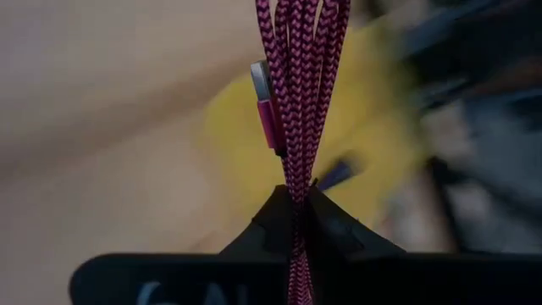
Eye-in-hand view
In the depth comparison of the metal-tipped plug at (266, 100) and point (68, 165), the closer one is the metal-tipped plug at (266, 100).
Seen from the camera, point (442, 214) lies at a depth of 508 mm.
By my estimate, point (434, 169) is 491 mm from the camera.
The estimated depth of point (340, 174) from the camera is 372 mm.
The image puts point (30, 237) at a depth of 191 mm.
The metal-tipped plug at (266, 100) and point (434, 169) are 494 mm apart.
Taking depth into account, point (340, 174) and point (442, 214) are 277 mm apart.
